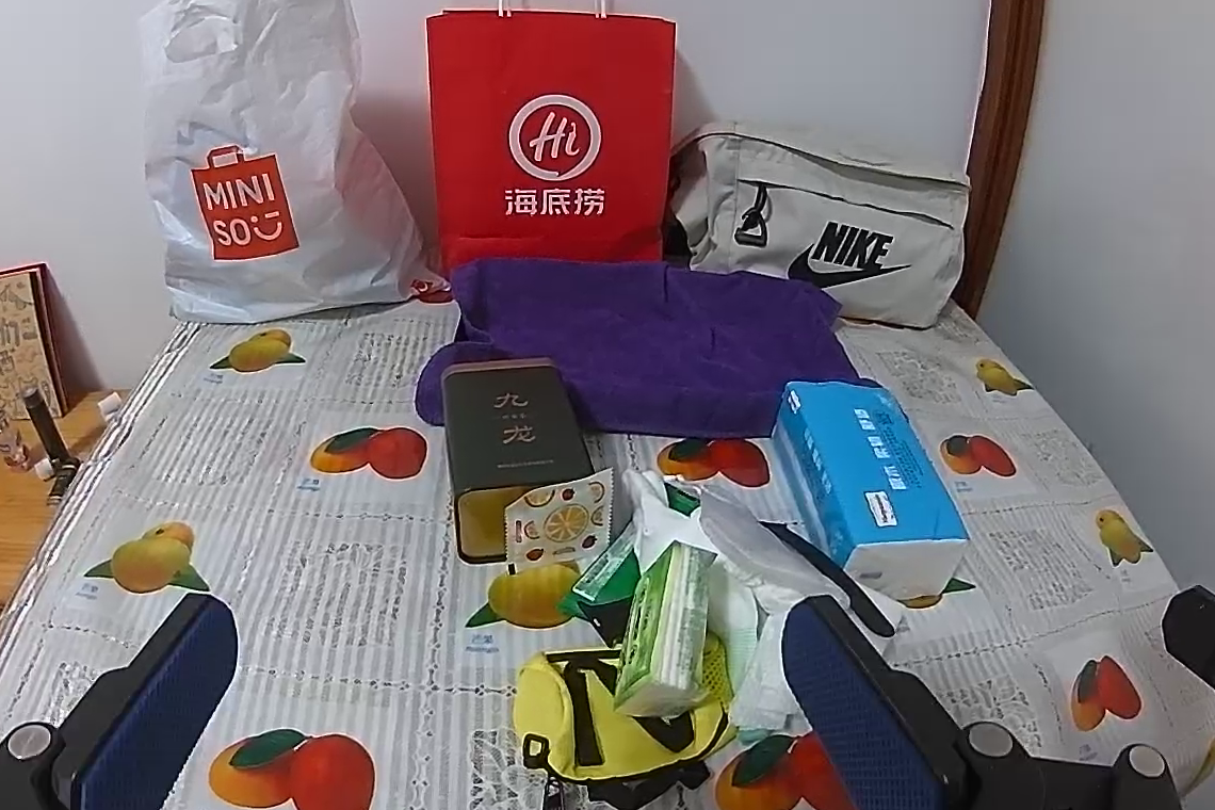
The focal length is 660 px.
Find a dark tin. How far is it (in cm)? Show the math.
Position in the image: (513, 452)
Endpoints: (448, 466), (588, 452)
Size in pixels = sqrt((588 - 448)**2 + (466 - 452)**2) = 141 px
True size ~ 8.0 cm
Distance from the camera = focal length * true size / size in pixels = 660 * 8.0 / 141 = 37.4 cm
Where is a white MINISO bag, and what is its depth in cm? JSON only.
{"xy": [257, 175], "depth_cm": 48.5}
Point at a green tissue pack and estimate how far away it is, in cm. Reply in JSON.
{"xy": [667, 633], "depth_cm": 26.6}
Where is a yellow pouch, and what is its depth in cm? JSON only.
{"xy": [609, 729], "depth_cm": 28.0}
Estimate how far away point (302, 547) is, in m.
0.390
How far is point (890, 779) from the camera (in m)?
0.069
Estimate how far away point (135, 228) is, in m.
0.702
